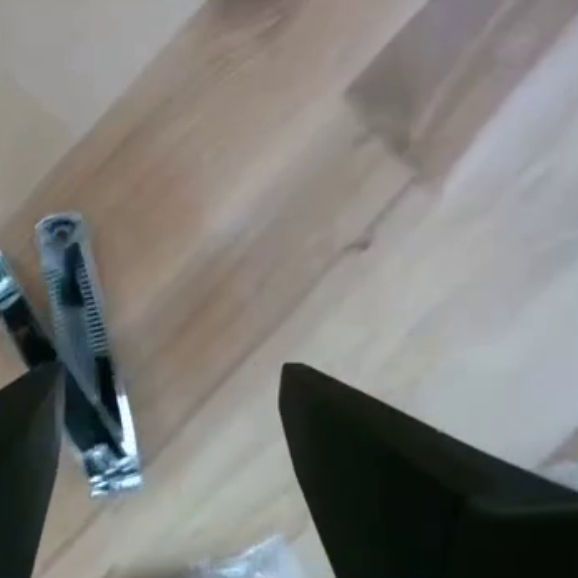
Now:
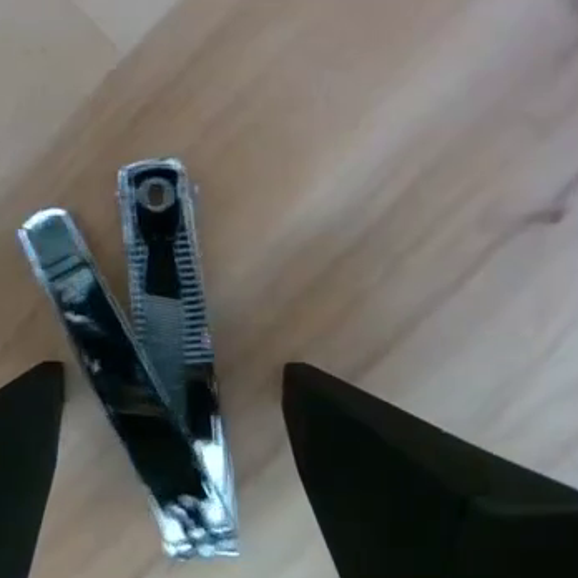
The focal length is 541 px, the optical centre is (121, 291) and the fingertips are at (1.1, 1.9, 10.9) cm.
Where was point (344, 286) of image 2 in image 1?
[231, 295]
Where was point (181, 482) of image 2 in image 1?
[96, 437]
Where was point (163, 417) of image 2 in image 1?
[81, 393]
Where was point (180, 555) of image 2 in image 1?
[98, 488]
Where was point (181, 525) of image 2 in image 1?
[98, 467]
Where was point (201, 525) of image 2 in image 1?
[113, 466]
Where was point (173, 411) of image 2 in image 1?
[88, 389]
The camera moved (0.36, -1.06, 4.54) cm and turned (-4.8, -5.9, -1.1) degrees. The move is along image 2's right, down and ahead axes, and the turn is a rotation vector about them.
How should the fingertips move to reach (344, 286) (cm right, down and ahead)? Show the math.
In image 1: (231, 295)
Lens distortion: small
Without the rotation = (231, 295) rotated by (4.8, 5.9, 1.1) degrees = (291, 252)
Disparity in x = 291 - 344 = -53 px
Pixels from centre = 291 - 121 = 170 px
Depth = (focal length * move right - pixels from centre * move ahead) / disparity = (541 * 0.36 - 170 * 4.54) / (-53) = (194.76 - 771.8) / (-53) = -577.04 / (-53) = 10.9 cm
Right of the camera = (x - centre x) * depth / focal length = (344 - 121) * 10.9 / 541 = 4.5 cm
Down from the camera = (y - centre y) * depth / focal length = (286 - 291) * 10.9 / 541 = -0.1 cm
Offset = (right, down, depth) - fingertips = (4.5, -0.1, 10.9) - (1.1, 1.9, 10.9) = (3.4, -2.0, 0.0) cm
Would the fingertips close on that exact spot? no
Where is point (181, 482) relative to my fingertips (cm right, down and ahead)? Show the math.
In image 1: (96, 437)
Lens distortion: small
Without the rotation = (96, 437) rotated by (4.8, 5.9, 1.1) degrees = (149, 389)
Disparity in y = 389 - 482 = -93 px
Pixels from centre = 389 - 291 = 98 px
Depth = (focal length * move down - pixels from centre * move ahead) / disparity = (541 * (-1.06) - 98 * 4.54) / (-93) = (-573.46 - 444.92) / (-93) = -1018.38 / (-93) = 11.0 cm
Right of the camera = (x - centre x) * depth / focal length = (181 - 121) * 11.0 / 541 = 1.2 cm
Down from the camera = (y - centre y) * depth / focal length = (482 - 291) * 11.0 / 541 = 3.9 cm
Offset = (right, down, depth) - fingertips = (1.2, 3.9, 11.0) - (1.1, 1.9, 10.9) = (0.1, 2.0, 0.1) cm
Would the fingertips close on that exact spot? no
